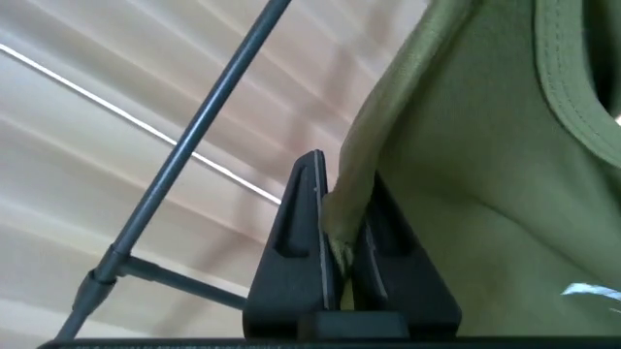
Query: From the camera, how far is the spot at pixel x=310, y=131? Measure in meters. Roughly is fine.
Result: 0.73
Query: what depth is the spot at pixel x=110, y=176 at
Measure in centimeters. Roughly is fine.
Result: 60
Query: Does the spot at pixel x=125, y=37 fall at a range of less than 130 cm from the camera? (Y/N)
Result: Y
